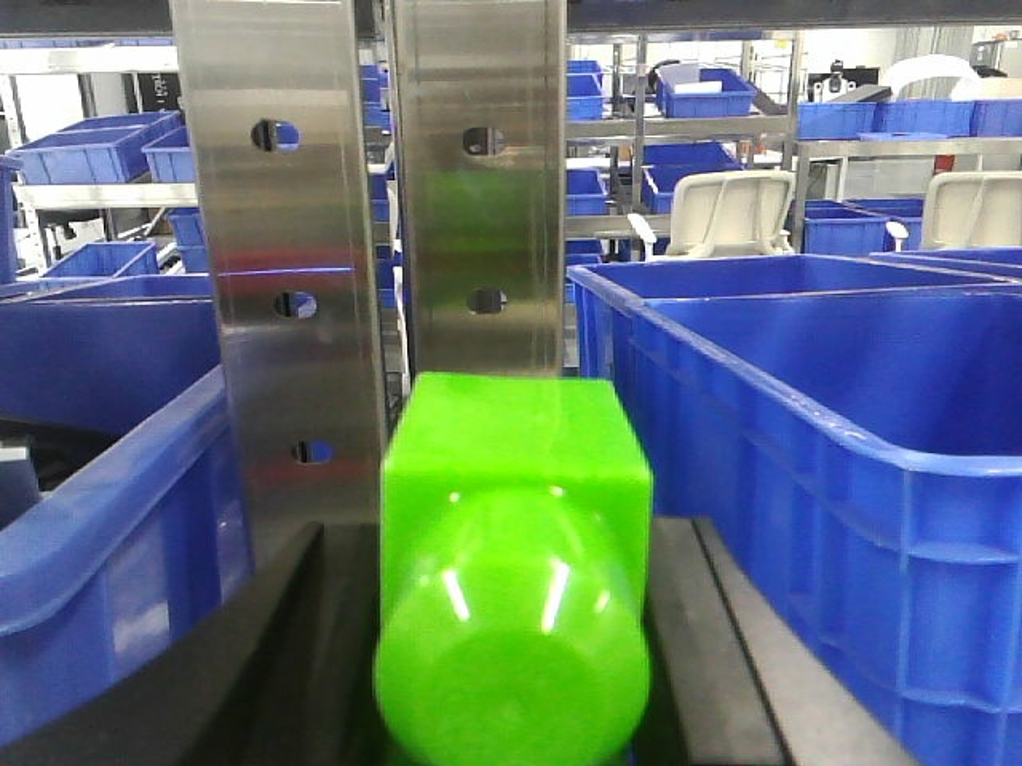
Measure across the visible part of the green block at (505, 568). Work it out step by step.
True size ~ 3.1 cm
Edges: (380, 568), (646, 570)
Apparent size = sqrt((646 - 380)**2 + (570 - 568)**2) = 266 px
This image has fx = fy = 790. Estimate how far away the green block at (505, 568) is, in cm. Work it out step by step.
Depth = focal length * true size / apparent size = 790 * 3.1 / 266 = 9.2 cm
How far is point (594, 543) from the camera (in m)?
0.088
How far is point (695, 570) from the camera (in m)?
0.098
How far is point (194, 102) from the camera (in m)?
0.225
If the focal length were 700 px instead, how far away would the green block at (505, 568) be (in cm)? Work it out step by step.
Depth = focal length * true size / apparent size = 700 * 3.1 / 266 = 8.2 cm
